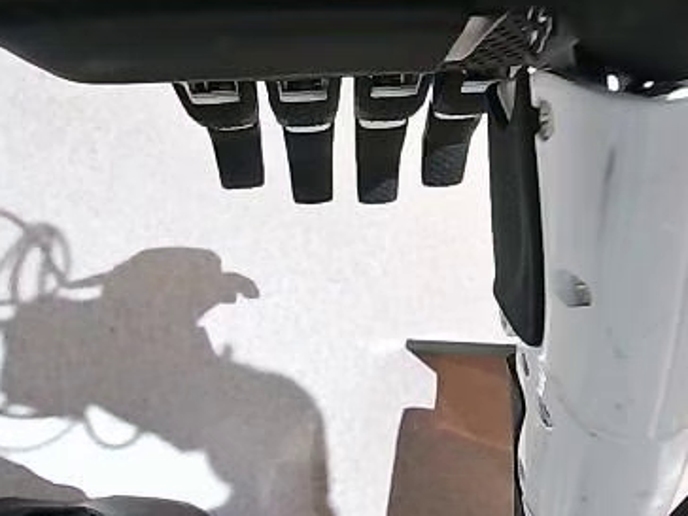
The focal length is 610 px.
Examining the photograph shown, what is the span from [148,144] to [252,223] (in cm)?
11.6

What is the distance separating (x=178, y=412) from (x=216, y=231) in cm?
15.8

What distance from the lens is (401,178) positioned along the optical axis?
2.106 ft

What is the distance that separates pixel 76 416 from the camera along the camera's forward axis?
1.537 feet

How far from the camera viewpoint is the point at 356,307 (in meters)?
0.59

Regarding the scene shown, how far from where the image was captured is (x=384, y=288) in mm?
603

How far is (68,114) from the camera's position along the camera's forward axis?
52.0 cm

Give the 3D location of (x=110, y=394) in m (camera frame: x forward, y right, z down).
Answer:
(0.481, -0.183, 0.106)

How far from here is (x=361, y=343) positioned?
0.58 metres

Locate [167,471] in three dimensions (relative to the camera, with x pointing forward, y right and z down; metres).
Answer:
(0.482, -0.138, 0.166)

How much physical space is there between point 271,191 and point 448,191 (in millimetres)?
201

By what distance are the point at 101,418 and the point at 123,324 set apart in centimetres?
7.4

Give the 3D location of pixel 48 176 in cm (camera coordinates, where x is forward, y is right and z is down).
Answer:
(50.2, -24.4, -6.7)

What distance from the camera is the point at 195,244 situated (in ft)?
1.76

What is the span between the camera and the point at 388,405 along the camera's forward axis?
22.43 inches

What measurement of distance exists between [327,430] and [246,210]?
211 millimetres

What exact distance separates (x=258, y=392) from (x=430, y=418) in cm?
16.8

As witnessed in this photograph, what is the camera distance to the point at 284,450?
1.707 feet
